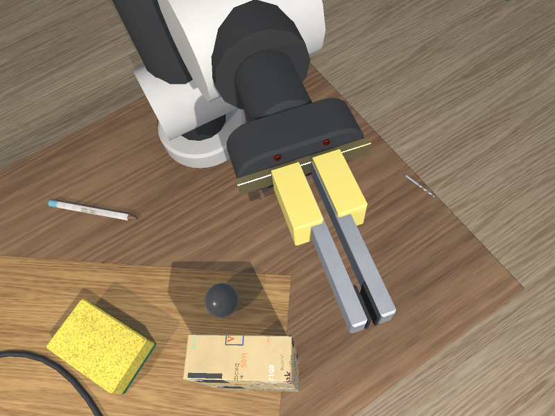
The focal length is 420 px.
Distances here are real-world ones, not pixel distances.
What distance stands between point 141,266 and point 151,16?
1.045 feet

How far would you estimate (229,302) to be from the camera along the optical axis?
50.9 centimetres

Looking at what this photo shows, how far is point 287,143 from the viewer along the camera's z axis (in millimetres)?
274

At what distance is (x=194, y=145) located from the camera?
620 millimetres

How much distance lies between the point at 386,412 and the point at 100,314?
883 mm

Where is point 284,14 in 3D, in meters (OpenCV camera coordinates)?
(0.006, -0.152, 0.328)

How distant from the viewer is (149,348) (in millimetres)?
515

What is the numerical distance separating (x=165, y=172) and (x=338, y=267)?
46.1 centimetres

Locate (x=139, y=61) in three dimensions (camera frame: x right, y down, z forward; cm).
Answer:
(-57.8, -61.6, 176.0)

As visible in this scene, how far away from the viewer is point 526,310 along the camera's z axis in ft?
3.92

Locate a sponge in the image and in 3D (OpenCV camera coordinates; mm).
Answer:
(101, 347), at (-209, 165, 497)

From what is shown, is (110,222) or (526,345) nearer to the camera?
(110,222)

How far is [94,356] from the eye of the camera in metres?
0.49

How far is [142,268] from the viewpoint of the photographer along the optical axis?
57.7 centimetres

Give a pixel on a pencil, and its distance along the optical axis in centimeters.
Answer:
(91,210), 61.4 centimeters

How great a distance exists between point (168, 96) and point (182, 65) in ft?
0.14

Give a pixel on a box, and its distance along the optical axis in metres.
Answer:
(243, 362), 0.344 metres

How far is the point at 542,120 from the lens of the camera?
1470 millimetres

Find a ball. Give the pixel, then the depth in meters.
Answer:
(221, 300), 0.506 meters

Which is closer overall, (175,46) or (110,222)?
(175,46)

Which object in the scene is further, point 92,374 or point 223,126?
point 223,126
